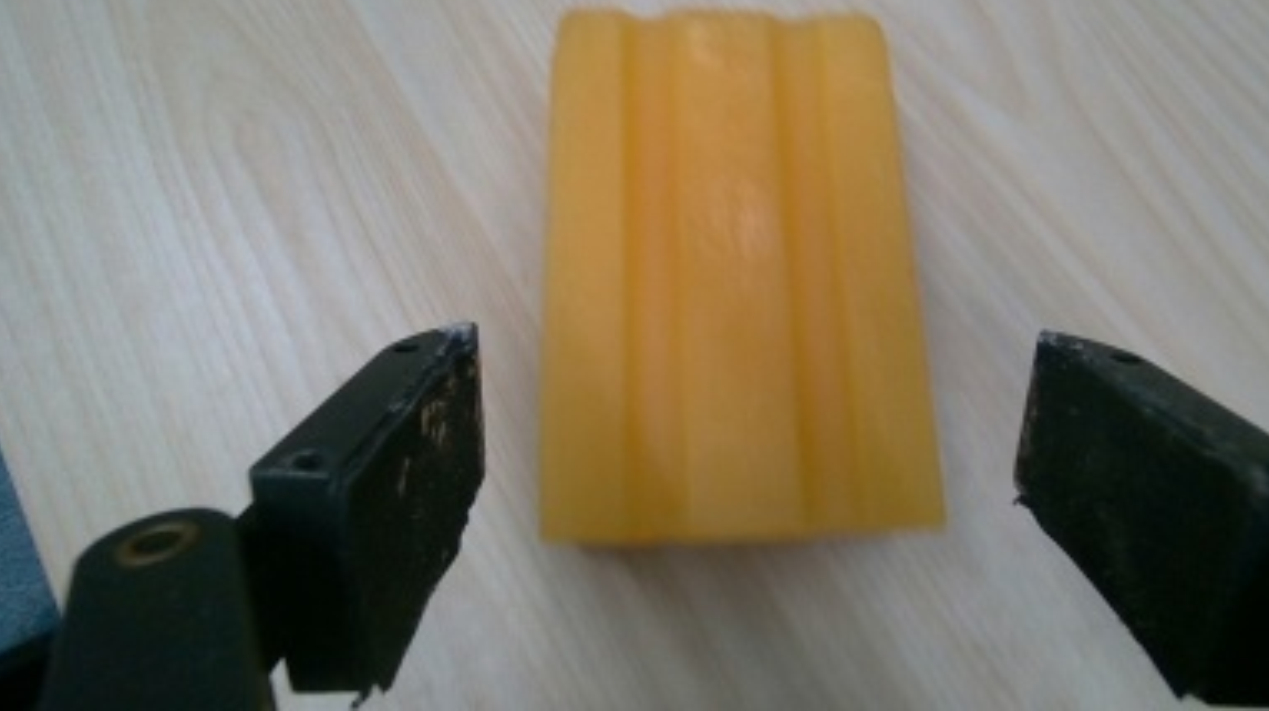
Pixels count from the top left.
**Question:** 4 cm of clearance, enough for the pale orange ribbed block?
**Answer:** No.

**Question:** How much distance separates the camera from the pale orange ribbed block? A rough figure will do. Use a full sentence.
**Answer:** The distance between the lens and the pale orange ribbed block is 13 cm.

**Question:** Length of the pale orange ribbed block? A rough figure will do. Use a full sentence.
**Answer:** Based on the photo, the length of the pale orange ribbed block is estimated at 11 cm.

